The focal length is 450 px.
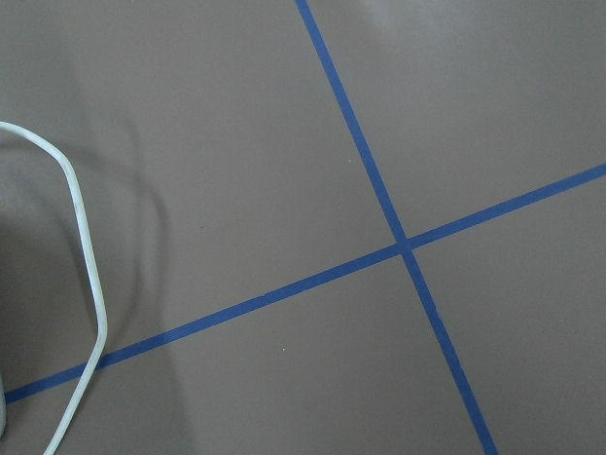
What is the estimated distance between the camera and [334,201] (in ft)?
1.350

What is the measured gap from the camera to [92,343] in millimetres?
401

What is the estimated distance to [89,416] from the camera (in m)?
0.391

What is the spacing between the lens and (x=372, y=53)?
433 millimetres

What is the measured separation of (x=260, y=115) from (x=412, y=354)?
25.6 cm

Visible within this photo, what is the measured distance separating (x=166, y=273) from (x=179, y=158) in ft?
0.354

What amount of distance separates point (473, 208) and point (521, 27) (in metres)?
0.184

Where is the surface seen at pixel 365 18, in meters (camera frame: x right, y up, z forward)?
(0.060, 0.202, 0.439)

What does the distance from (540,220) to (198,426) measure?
1.139 feet

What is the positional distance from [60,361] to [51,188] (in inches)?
6.30

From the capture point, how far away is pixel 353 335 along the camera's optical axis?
15.41 inches

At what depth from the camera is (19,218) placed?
1.389ft

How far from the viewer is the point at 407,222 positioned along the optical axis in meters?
0.405

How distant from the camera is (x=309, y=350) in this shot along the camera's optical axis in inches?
15.41

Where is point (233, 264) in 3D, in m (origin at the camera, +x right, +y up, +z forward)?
(-0.062, -0.033, 0.406)

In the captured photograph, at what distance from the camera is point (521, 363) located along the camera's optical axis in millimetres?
381

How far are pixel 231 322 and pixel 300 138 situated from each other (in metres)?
0.179

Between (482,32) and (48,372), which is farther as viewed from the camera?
(482,32)

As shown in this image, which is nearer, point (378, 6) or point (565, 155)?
point (565, 155)

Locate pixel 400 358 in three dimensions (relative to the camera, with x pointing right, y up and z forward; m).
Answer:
(0.083, -0.112, 0.387)

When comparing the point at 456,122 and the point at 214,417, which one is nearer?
the point at 214,417

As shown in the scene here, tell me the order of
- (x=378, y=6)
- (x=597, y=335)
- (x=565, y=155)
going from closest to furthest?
1. (x=597, y=335)
2. (x=565, y=155)
3. (x=378, y=6)

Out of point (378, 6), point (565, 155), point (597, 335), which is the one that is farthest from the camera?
point (378, 6)
